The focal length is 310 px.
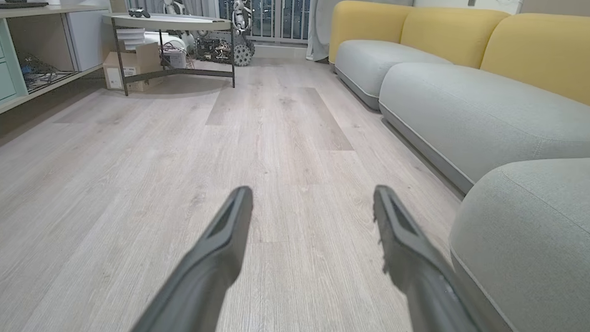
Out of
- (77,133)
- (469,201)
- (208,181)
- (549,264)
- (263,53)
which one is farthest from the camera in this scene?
(263,53)

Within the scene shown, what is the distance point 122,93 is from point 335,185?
161.9 cm

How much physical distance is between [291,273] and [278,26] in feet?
11.441

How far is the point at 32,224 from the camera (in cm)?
90.0

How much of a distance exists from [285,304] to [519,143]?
0.769m

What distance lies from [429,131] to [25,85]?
1827 mm

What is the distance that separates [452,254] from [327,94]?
1751mm

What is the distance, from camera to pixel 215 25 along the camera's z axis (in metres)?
1.950

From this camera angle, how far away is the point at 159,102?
192.0cm

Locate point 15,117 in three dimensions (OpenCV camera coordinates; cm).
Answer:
(-141.8, -24.6, 160.2)

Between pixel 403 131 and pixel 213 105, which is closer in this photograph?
pixel 403 131

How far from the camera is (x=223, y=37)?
3.081m

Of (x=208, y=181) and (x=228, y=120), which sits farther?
(x=228, y=120)

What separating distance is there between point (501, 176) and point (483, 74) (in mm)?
1068

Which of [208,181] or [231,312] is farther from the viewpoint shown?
[208,181]

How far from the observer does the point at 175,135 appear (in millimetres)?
1486

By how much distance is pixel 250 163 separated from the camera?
126.5 cm

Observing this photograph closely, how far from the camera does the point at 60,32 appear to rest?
1.629 metres

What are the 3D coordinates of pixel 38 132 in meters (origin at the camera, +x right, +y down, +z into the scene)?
(-1.171, -0.153, 1.447)

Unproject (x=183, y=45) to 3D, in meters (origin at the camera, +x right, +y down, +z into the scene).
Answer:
(-1.038, -1.133, 2.899)

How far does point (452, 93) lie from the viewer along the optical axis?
1152 millimetres

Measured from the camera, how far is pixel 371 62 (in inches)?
74.83

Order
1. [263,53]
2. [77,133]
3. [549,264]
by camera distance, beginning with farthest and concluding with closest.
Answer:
1. [263,53]
2. [77,133]
3. [549,264]
